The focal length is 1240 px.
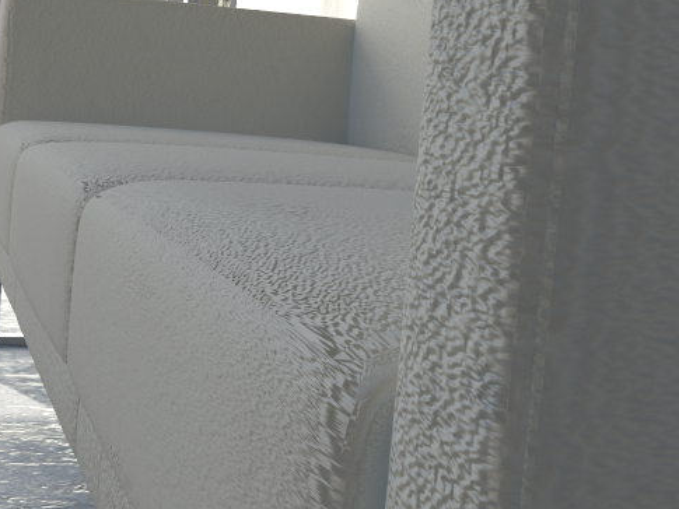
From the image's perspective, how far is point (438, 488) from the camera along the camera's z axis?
0.31 meters

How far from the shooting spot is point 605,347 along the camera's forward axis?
286 mm

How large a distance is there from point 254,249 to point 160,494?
0.38 ft

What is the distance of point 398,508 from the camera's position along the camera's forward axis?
337 millimetres

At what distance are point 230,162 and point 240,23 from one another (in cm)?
104

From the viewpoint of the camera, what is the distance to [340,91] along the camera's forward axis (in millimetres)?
2140

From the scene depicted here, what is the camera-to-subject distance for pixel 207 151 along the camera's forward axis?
122 centimetres

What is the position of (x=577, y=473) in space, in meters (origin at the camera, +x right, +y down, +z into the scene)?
(0.05, 0.05, 0.29)

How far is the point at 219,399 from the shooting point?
463 millimetres

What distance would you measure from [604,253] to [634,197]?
0.05 feet

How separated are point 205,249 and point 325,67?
1606 millimetres

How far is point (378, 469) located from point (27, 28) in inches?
67.7

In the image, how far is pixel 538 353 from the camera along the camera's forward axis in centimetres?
28

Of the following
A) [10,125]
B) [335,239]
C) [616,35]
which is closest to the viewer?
[616,35]

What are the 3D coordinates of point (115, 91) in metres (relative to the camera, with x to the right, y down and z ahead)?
(-0.37, -0.27, 2.01)

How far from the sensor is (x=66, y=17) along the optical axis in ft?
6.45

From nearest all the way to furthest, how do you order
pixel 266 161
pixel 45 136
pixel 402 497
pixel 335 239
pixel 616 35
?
pixel 616 35
pixel 402 497
pixel 335 239
pixel 266 161
pixel 45 136

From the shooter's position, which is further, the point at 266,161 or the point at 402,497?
the point at 266,161

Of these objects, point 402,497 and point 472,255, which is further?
point 402,497

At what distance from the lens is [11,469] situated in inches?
54.5

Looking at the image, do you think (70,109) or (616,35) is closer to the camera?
(616,35)

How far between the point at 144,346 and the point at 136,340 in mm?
22

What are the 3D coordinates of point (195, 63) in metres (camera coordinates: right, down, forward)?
(-0.24, -0.32, 2.05)
